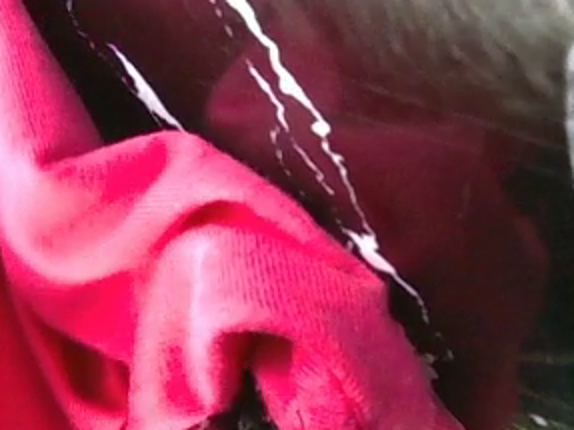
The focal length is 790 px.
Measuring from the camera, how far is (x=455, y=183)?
0.064m

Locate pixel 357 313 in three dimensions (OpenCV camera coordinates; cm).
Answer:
(0.8, 1.1, 8.5)

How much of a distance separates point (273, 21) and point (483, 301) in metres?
0.032

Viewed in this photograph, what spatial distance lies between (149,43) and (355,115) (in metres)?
0.040

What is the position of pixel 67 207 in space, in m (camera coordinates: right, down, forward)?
(-0.031, -0.001, 0.109)

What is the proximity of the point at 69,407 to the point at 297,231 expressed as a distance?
0.059 meters

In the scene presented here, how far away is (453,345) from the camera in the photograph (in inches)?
3.24

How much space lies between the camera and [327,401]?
86 millimetres

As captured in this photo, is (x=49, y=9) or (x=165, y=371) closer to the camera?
(x=165, y=371)

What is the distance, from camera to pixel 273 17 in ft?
0.234

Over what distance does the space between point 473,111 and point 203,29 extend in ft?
0.123

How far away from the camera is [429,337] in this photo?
8.6 cm

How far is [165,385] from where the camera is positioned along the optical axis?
0.337 ft

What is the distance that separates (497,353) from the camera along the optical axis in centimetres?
7.6

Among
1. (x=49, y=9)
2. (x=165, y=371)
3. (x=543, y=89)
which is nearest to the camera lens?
(x=543, y=89)

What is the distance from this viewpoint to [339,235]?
0.089 meters

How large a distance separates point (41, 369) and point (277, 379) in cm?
5.3

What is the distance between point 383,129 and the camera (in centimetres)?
6.8

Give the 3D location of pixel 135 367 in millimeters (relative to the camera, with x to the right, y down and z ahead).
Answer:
(-21, 21, 108)

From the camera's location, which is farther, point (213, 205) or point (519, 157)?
point (213, 205)

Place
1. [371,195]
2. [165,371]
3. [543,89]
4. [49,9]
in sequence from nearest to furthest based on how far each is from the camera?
[543,89]
[371,195]
[165,371]
[49,9]

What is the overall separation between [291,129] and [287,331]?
2.1cm

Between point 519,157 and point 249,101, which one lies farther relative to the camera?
point 249,101
